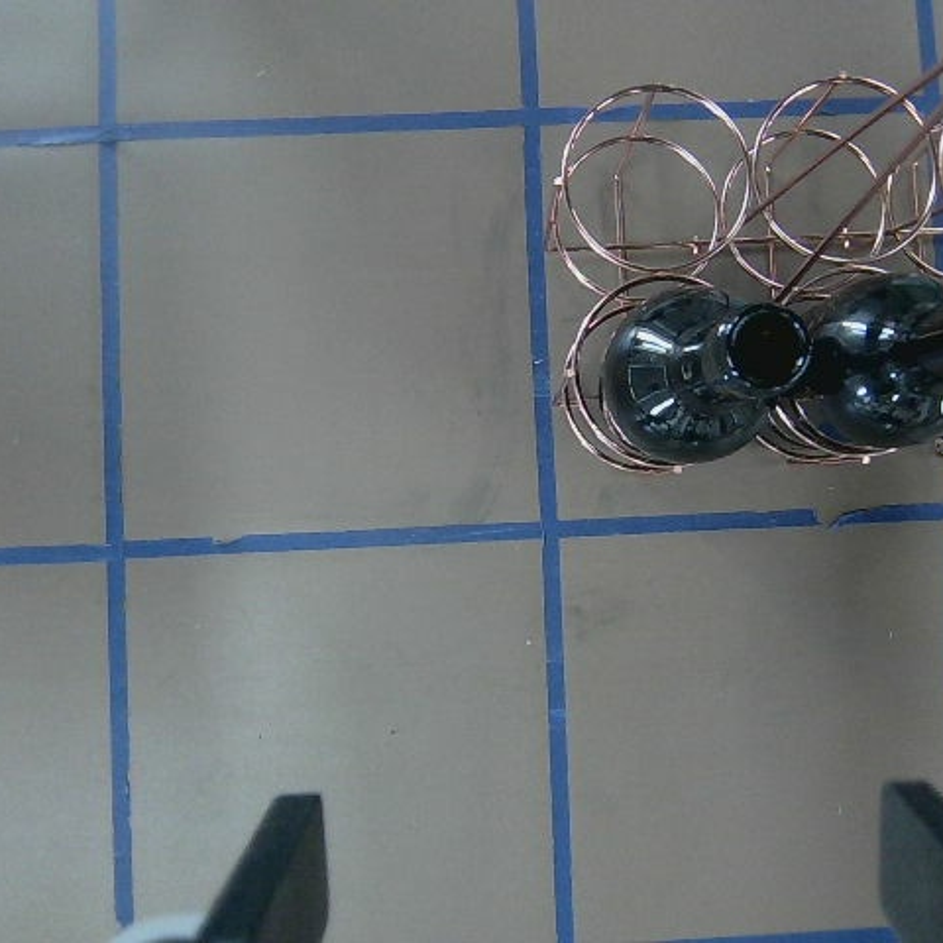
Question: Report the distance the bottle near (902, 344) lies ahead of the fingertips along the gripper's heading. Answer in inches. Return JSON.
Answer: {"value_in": 7.3}

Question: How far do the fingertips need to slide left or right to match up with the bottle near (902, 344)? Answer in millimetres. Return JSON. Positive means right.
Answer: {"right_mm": 126}

